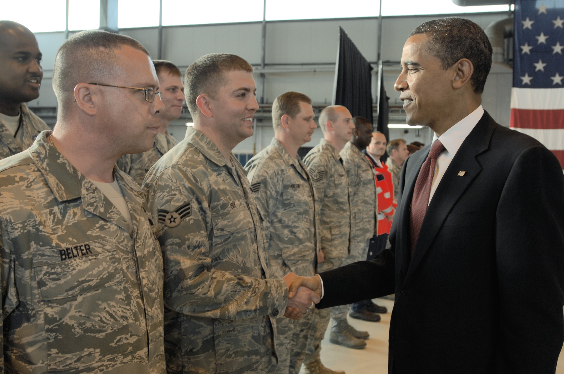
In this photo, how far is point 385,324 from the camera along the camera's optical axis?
13.6 feet

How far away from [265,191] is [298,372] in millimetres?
1162

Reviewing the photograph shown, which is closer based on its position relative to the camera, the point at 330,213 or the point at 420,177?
the point at 420,177

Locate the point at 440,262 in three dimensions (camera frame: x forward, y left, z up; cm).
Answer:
(121, -46, -22)

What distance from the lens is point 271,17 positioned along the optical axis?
39.3 ft

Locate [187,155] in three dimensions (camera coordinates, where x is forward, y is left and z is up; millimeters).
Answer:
(1543, 350, 117)

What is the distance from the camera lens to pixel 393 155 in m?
6.89

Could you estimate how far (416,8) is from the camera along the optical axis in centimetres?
1107

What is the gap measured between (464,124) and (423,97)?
6.1 inches

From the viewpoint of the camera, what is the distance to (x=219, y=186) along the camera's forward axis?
1.54 meters

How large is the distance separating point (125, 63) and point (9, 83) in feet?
3.23

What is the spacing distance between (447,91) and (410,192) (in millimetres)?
354

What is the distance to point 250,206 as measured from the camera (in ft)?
5.47

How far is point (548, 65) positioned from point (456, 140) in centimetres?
421

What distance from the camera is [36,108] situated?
43.9 feet

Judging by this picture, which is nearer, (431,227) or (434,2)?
(431,227)

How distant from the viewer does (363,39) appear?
11477mm

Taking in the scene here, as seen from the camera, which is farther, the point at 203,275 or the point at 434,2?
the point at 434,2

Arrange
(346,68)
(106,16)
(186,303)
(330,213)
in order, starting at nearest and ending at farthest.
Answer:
(186,303)
(330,213)
(346,68)
(106,16)

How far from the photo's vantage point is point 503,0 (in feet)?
26.6

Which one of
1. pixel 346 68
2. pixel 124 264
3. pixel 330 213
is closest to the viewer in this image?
pixel 124 264

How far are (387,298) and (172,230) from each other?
13.9 feet

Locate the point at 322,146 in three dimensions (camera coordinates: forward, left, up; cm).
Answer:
(379, -37, 37)
